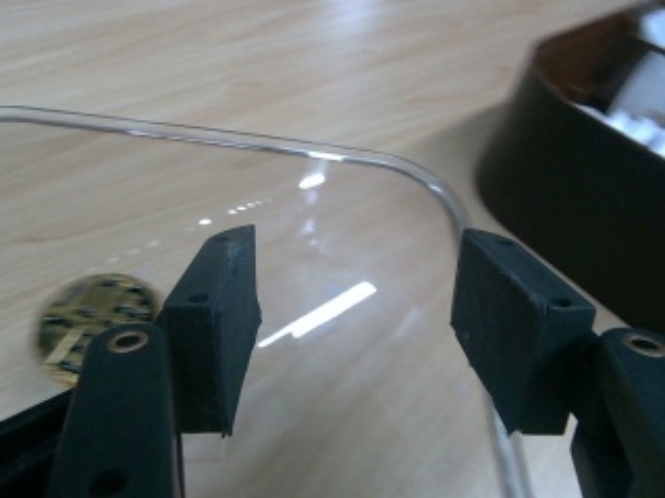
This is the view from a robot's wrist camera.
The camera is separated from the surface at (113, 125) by 21.8 centimeters.
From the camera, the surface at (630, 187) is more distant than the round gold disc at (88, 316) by 4.6 centimeters.
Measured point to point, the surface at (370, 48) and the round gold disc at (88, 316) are 26.0 centimeters apart.
